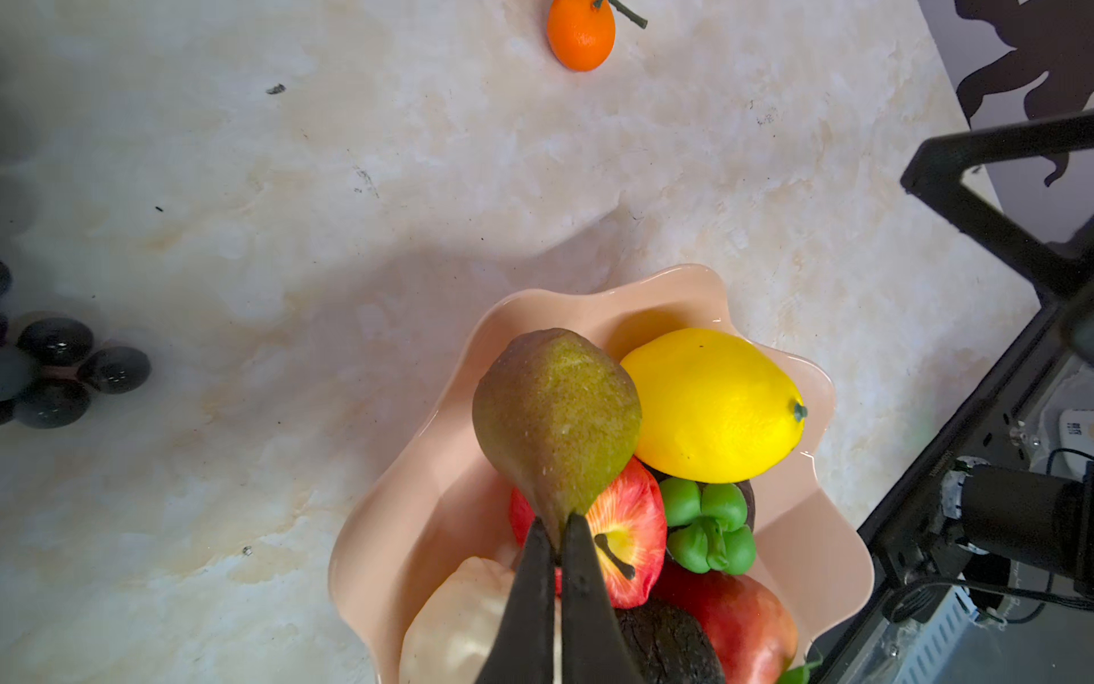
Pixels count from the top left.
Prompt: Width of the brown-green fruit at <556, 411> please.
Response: Around 4.6 cm

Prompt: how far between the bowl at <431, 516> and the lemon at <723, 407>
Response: Around 12.8 cm

